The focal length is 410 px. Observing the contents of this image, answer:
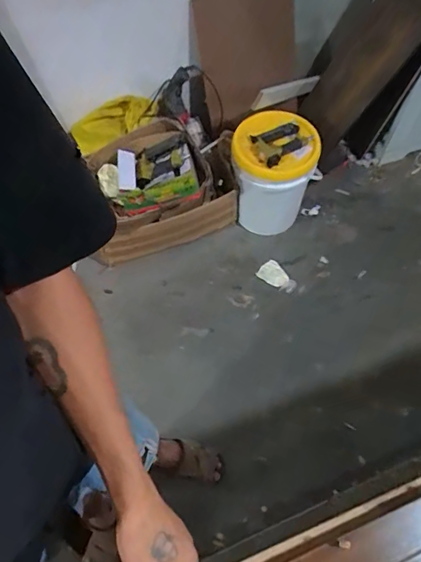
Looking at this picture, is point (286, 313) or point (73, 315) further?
point (286, 313)

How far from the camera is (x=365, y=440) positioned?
1.33m

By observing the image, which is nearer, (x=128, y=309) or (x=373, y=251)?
(x=128, y=309)

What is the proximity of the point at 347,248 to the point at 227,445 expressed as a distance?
0.87 meters

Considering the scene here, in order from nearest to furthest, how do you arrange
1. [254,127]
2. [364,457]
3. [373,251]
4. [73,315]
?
1. [73,315]
2. [364,457]
3. [254,127]
4. [373,251]

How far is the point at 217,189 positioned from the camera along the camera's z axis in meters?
1.51

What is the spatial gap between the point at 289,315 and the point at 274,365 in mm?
186

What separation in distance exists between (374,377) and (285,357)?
12.86 inches

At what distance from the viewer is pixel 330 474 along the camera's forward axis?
1.25 meters

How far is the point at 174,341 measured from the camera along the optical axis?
4.664 ft

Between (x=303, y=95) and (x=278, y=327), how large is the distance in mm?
854

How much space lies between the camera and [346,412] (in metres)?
1.36

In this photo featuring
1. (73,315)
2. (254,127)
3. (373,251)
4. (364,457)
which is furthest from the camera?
(373,251)

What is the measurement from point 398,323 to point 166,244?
0.91 m

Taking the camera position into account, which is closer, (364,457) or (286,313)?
(364,457)

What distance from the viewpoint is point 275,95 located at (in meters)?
1.26

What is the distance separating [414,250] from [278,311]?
0.59m

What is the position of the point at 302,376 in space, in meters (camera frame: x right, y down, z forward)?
(0.306, 0.320, 1.384)

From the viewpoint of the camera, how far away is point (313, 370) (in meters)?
1.39

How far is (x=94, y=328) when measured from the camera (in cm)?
39.3

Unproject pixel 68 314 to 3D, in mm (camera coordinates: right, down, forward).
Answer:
(-131, 31, 381)

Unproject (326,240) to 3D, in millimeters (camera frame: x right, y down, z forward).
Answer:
(466, -160, 1655)

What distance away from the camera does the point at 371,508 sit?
447 mm
